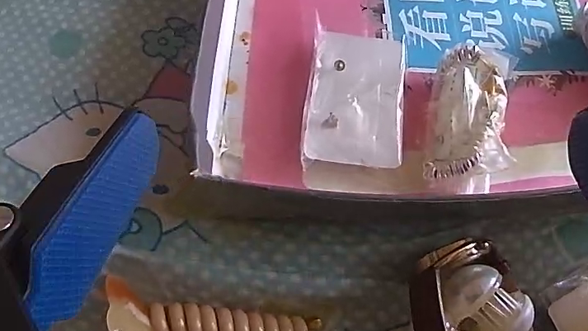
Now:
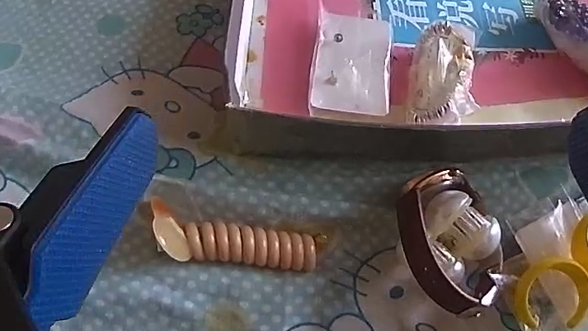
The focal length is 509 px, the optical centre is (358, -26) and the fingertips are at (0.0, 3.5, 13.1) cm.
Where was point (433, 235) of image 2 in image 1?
[453, 320]
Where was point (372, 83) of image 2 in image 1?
[381, 126]
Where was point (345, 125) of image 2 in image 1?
[347, 190]
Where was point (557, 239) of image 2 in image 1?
out of view
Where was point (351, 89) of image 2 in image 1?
[355, 134]
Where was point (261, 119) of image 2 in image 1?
[238, 183]
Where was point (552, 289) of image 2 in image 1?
out of view
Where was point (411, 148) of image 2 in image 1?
[429, 209]
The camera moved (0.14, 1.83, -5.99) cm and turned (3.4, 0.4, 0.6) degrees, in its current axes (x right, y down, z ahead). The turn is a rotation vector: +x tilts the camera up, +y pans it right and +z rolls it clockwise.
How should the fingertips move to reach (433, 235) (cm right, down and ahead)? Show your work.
Same point in image 1: (453, 320)
Lens distortion: too large to triangulate
Estimated depth ≈ 20.0 cm
Right of the camera ≈ 3.2 cm
Down from the camera ≈ 11.4 cm
Offset = (right, down, depth) − fingertips = (3.2, 11.4, 20.0) − (0.0, 3.5, 13.1) = (3.2, 7.9, 6.9) cm
Would closing now pinch that exact spot? no
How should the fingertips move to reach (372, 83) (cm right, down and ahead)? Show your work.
Same point in image 1: (381, 126)
Lens distortion: small
Without the rotation = (381, 126) rotated by (-3.4, -0.4, -0.6) degrees = (380, 159)
Disparity in y = 159 − 83 = 76 px
Pixels from centre = 159 − (-26) = 185 px
Depth = (focal length × move down − pixels from centre × move ahead) ÷ disparity = (509 × 1.83 − 185 × (-5.99)) ÷ 76 = (931.47 − (-1108.15)) ÷ 76 = 2039.62 ÷ 76 = 26.8 cm
Right of the camera = (x − centre x) × depth ÷ focal length = (372 − 358) × 26.8 ÷ 509 = 0.7 cm
Down from the camera = (y − centre y) × depth ÷ focal length = (83 − (-26)) × 26.8 ÷ 509 = 5.7 cm
Offset = (right, down, depth) − fingertips = (0.7, 5.7, 26.8) − (0.0, 3.5, 13.1) = (0.7, 2.2, 13.7) cm
Would closing now pinch that exact spot? no
